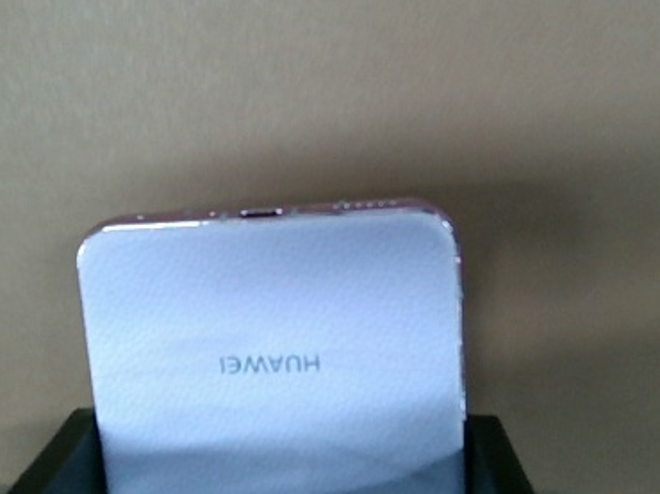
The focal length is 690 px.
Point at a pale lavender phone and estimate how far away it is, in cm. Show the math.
Pixel: (275, 346)
Edge pixels: (98, 419), (465, 403)
Size in pixels = sqrt((465 - 98)**2 + (419 - 403)**2) = 367 px
True size ~ 7.3 cm
Distance from the camera = focal length * true size / size in pixels = 690 * 7.3 / 367 = 13.7 cm
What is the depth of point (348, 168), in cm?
15.1
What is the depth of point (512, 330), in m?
0.156
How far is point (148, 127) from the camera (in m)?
0.150
